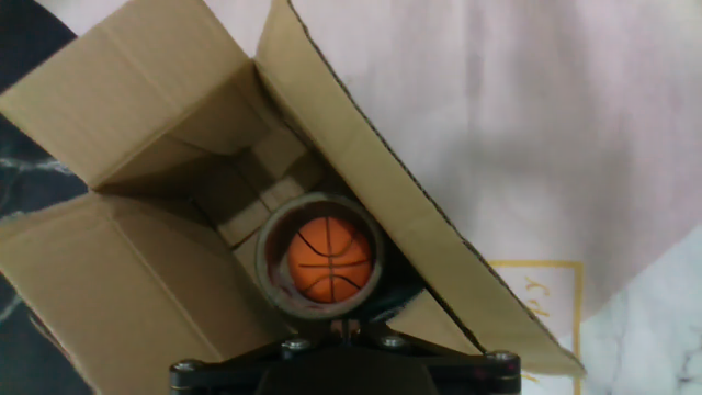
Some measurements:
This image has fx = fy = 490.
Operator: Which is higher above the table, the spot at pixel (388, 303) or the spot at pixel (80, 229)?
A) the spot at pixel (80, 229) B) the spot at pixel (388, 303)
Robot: A)
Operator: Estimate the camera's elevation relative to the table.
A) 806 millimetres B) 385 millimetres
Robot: B)
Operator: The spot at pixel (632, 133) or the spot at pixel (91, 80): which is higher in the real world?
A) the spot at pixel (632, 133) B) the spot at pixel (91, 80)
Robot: B)
